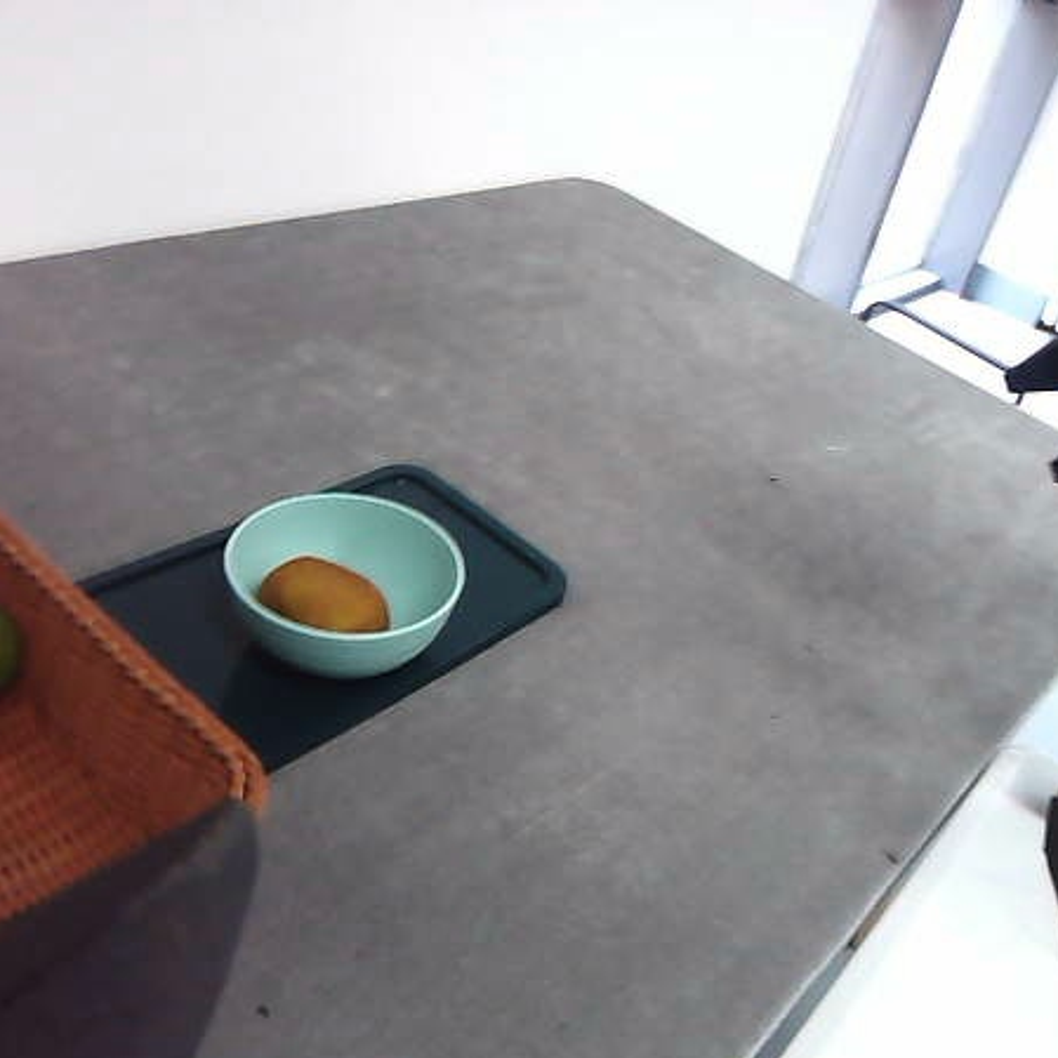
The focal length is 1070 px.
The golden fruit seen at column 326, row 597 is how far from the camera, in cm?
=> Its depth is about 54.9 cm.
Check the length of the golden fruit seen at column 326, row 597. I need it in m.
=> Around 0.065 m, longest side.
